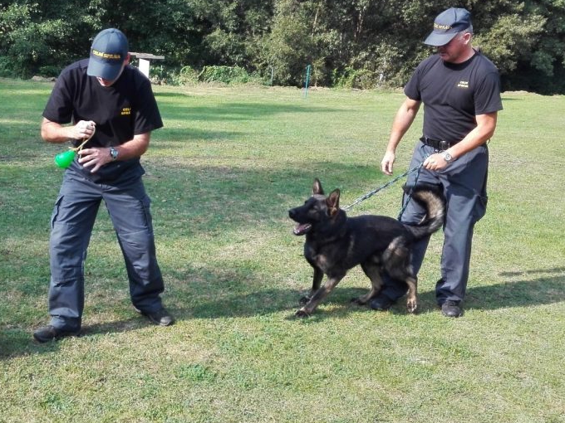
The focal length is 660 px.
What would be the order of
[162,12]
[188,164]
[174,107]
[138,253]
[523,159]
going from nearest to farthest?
[138,253] → [188,164] → [523,159] → [174,107] → [162,12]

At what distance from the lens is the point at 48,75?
3111 cm

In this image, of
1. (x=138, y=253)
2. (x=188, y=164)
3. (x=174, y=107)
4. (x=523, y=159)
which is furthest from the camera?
(x=174, y=107)

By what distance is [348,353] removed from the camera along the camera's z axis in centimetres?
459

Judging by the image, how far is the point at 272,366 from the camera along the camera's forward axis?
4.29 meters

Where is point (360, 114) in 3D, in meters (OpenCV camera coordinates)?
(2.59, -3.24, 22.31)

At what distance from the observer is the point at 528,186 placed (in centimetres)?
1151

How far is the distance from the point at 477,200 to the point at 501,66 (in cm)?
3803

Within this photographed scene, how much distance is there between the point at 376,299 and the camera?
5529mm

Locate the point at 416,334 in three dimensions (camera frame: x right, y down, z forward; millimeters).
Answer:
(1007, 929, 5040)

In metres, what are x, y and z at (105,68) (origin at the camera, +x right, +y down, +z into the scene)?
(-1.08, -0.88, 4.02)

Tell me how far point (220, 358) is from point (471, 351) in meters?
1.81

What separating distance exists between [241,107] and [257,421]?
19.1 metres

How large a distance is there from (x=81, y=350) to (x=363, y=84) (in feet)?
113

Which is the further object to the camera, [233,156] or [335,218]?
[233,156]

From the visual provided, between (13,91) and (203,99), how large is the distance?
6469 mm

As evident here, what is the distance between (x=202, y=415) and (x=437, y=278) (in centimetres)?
343

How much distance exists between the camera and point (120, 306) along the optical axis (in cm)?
507

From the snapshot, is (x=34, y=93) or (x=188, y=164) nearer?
(x=188, y=164)

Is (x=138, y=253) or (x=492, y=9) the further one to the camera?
(x=492, y=9)

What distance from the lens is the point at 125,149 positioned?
4.21 meters

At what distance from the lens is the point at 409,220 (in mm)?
5691

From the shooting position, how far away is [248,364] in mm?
4285
